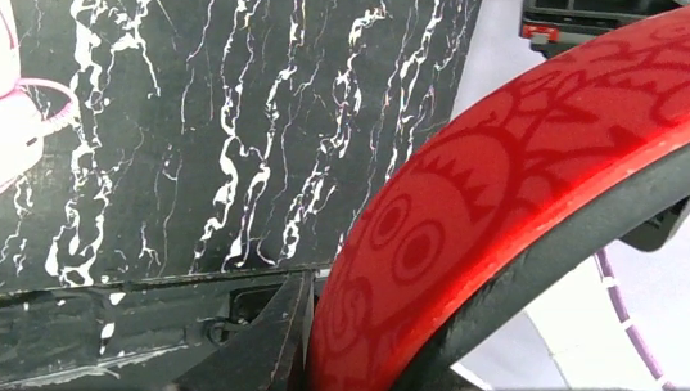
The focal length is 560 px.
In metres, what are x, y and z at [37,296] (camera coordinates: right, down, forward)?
(-0.230, 0.076, 0.407)

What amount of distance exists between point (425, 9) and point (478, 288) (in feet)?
2.15

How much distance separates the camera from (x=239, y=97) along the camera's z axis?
0.50m

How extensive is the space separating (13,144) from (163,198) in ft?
0.64

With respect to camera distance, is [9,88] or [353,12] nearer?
[9,88]

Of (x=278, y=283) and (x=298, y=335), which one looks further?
(x=278, y=283)

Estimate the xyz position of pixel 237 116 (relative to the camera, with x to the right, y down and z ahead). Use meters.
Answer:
(-0.097, -0.071, 0.503)

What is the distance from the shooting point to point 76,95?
1.271 feet

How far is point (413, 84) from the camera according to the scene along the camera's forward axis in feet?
2.31

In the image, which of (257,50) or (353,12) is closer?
(257,50)

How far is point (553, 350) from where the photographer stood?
1.369 ft

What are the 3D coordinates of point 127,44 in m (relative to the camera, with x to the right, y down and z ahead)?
(-0.158, -0.110, 0.406)

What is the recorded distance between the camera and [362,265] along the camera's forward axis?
0.09 metres

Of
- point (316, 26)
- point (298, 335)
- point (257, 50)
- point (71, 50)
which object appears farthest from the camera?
point (316, 26)

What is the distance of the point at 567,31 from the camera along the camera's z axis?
0.33 metres

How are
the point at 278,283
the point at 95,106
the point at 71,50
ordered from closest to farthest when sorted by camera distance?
the point at 71,50 → the point at 95,106 → the point at 278,283

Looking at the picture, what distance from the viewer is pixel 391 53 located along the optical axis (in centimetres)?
65.0

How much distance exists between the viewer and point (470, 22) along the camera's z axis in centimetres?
76.6

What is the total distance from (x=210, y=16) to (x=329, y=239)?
0.30m

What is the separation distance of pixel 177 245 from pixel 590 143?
46.2cm

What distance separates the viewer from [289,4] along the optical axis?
51.3 centimetres

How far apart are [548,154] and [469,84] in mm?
762

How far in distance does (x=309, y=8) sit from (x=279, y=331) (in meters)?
0.48
